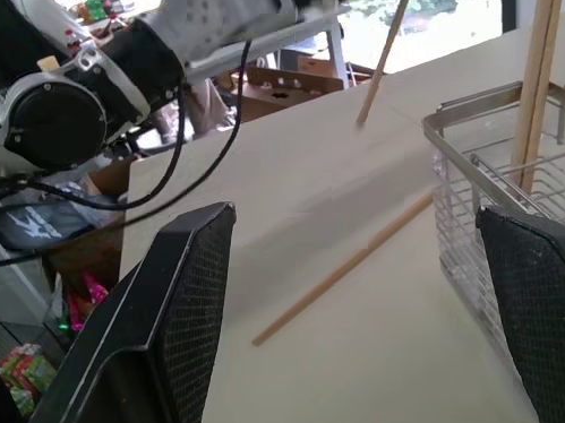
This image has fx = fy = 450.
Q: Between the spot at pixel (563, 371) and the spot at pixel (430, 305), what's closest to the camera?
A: the spot at pixel (563, 371)
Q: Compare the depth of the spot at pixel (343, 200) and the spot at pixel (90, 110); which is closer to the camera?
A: the spot at pixel (90, 110)
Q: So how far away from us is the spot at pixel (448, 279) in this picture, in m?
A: 0.361 m
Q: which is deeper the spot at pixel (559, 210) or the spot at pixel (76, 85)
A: the spot at pixel (559, 210)
